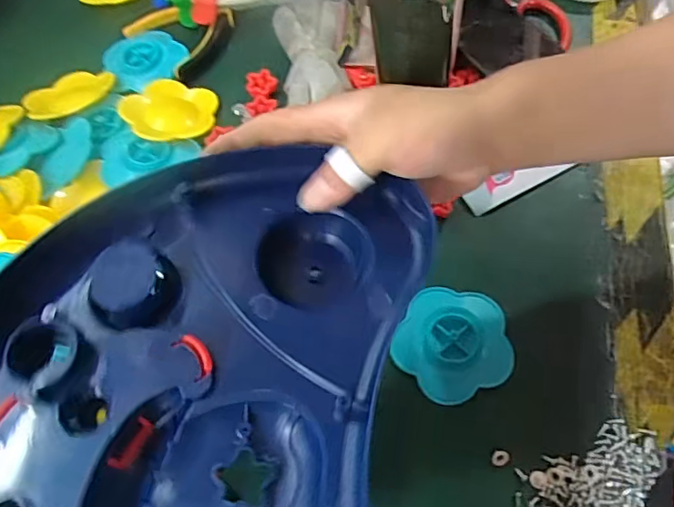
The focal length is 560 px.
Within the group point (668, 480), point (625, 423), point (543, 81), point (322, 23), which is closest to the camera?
point (543, 81)

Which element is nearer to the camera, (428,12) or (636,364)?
(428,12)

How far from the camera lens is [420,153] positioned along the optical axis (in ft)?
0.842

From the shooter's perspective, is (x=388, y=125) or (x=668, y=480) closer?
(x=388, y=125)

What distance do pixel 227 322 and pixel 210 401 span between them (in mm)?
37

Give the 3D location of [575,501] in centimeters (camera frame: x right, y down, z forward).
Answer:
(14.1, 14.7, 33.1)

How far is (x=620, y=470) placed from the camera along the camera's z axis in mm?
336

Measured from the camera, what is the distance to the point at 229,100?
0.496 metres

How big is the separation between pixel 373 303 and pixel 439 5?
14.1cm

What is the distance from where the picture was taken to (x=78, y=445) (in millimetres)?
234

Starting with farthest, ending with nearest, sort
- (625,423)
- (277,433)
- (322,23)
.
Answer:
(322,23) > (625,423) > (277,433)

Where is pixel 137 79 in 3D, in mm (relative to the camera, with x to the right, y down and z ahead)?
(-182, -159, 510)

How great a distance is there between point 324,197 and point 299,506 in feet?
0.452

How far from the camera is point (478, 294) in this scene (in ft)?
1.293

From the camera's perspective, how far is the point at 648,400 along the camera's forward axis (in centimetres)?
35.5

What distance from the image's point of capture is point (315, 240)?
0.982 ft

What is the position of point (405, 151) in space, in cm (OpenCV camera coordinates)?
(3.1, -4.6, 25.4)

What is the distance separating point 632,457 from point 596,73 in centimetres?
22.8

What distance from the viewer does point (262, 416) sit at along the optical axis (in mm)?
248

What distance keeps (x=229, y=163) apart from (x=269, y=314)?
7.9cm

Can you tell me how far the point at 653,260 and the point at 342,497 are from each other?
29.5 centimetres

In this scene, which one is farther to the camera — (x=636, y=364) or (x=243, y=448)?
(x=636, y=364)

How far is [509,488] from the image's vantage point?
33.9 cm
